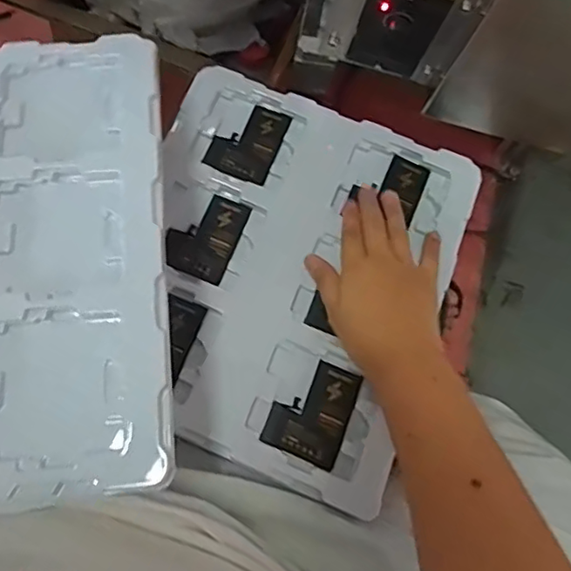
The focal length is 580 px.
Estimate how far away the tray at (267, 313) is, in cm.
49.8
